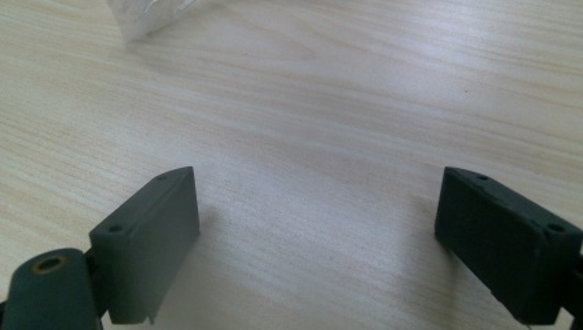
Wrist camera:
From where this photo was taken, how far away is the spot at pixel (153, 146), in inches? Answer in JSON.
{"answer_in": 4.7}
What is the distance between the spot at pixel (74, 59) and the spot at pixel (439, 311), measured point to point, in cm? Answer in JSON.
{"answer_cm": 18.6}
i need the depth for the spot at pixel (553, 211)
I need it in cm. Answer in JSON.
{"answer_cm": 11.0}
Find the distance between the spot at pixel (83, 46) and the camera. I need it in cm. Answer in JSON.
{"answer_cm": 14.7}
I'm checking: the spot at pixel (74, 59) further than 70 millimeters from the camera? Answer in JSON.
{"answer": true}
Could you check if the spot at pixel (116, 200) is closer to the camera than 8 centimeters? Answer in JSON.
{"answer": false}
